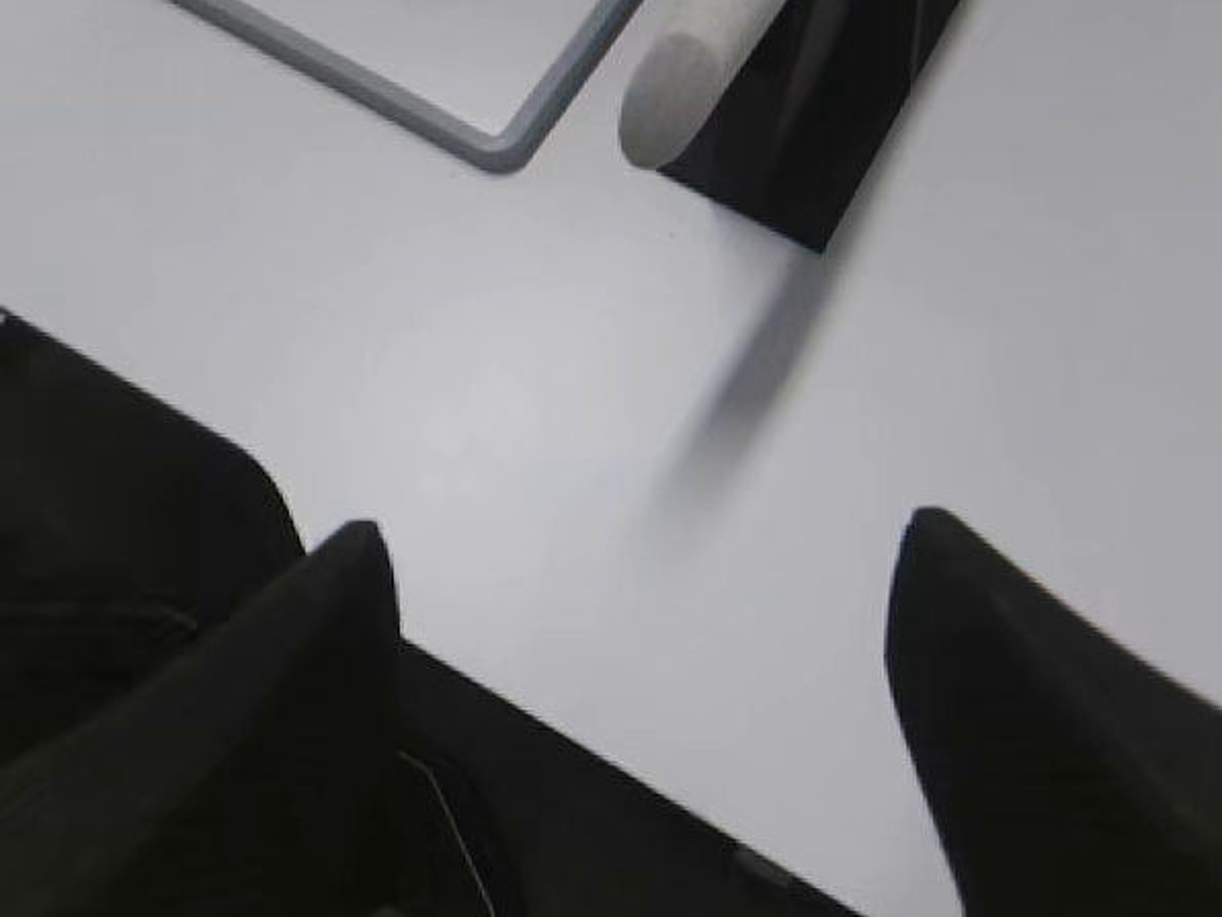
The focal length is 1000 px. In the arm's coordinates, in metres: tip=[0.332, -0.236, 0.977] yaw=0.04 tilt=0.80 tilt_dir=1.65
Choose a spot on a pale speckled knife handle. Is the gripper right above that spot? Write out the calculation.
Pale speckled knife handle: pixel (704, 46)
Where the gripper would land: (668, 710)
Offset right in the picture: about 0.011 m
Offset up in the picture: about 0.121 m
Picture right, in the arm's axes = (cos(yaw), sin(yaw)) = (cos(0.04), sin(0.04)) = (0.999, 0.040)
Picture up, in the arm's axes = (-sin(yaw), cos(yaw)) = (-0.040, 0.999)
Move = offset right * picture right + offset up * picture up = 0.011 * (0.999, 0.040) + 0.121 * (-0.040, 0.999) = (0.006, 0.121) m
Goal = tip + move = (0.332, -0.236) + (0.006, 0.121) = (0.338, -0.115) m
Distance to move = sqrt(0.006^2 + 0.121^2) = 0.121 m
Lined up (within 0.02 m)? 0.121 >= 0.02, so no
